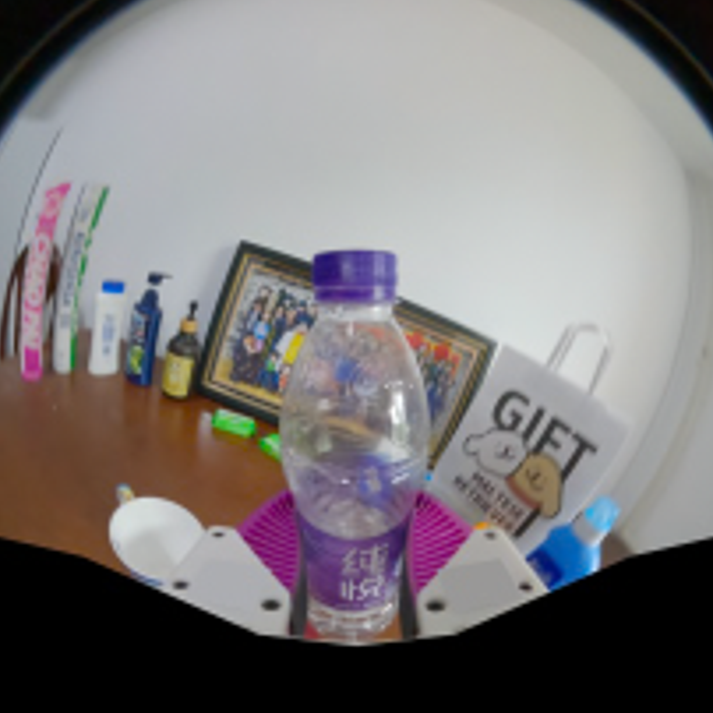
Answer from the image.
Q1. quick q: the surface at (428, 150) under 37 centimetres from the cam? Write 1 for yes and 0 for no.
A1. 0

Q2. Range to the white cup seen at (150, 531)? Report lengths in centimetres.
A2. ~18.9 centimetres

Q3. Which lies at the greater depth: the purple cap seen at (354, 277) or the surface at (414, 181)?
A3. the surface at (414, 181)

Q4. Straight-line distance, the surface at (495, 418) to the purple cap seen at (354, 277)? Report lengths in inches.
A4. ~20.3 inches

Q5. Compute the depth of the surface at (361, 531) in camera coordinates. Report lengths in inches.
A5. ~3.9 inches

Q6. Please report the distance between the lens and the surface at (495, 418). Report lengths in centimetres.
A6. ~51.9 centimetres

